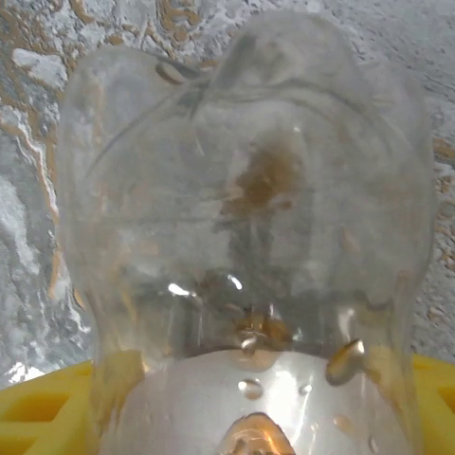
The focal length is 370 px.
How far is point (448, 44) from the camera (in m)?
0.093
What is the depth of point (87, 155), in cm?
10.2
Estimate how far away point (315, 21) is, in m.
0.095
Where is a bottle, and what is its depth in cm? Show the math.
Position in the image: (245, 203)
Endpoints: (60, 233), (432, 233)
Span in the image = 432 − 60 = 372 px
Real span ≈ 10.3 cm
Depth = focal length × real span ÷ span in the image = 370 × 10.3 ÷ 372 = 10.2 cm
